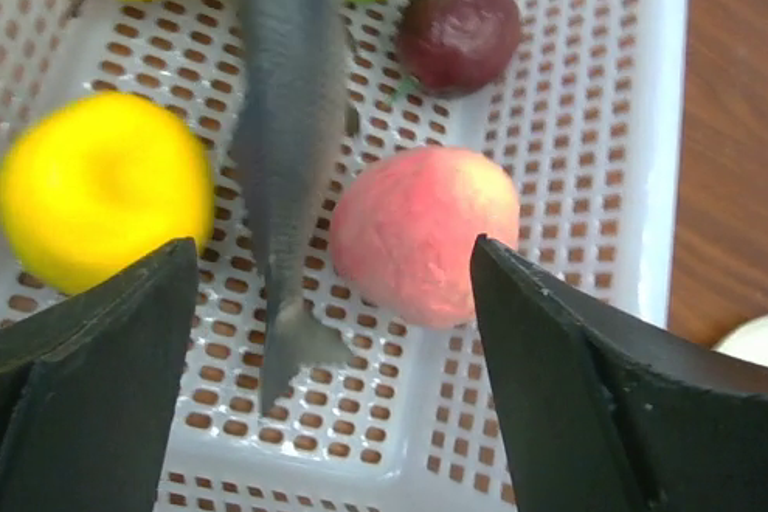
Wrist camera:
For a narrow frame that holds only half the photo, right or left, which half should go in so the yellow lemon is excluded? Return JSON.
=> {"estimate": "right"}
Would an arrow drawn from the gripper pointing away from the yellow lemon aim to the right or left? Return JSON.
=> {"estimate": "right"}
